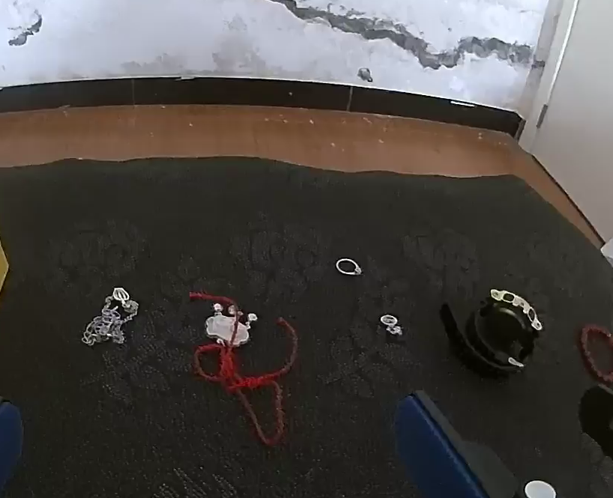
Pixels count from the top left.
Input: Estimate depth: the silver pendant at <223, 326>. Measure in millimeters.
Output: Roughly 317 millimeters from the viewpoint.
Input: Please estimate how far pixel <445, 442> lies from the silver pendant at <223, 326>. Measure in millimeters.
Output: About 245 millimeters.
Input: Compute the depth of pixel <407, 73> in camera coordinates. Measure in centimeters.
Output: I'd say 162.9 centimeters.
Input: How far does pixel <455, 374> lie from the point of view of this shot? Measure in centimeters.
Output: 33.1 centimeters.
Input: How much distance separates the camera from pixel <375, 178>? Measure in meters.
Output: 0.517 meters or so.
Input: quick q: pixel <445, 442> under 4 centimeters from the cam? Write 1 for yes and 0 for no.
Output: 0
